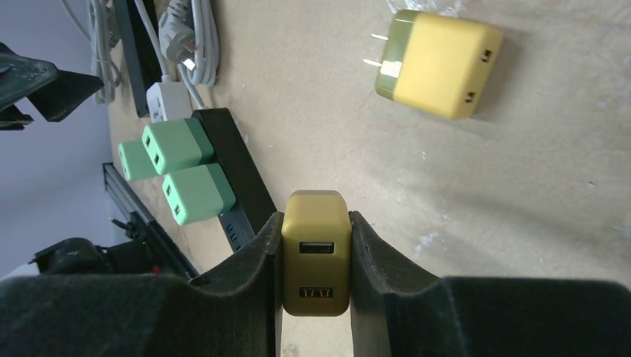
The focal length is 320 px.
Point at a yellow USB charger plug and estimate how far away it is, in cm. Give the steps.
Pixel: (441, 50)
Opposite edges: (385, 45), (487, 78)
Span in the image = √((487 − 385)² + (78 − 45)²) = 107 px
Real span ≈ 4.9 cm
Depth = focal length × real span ÷ span in the image = 320 × 4.9 ÷ 107 = 14.7 cm
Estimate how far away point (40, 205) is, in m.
0.668
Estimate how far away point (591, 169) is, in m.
0.130
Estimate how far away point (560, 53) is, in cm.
13.0
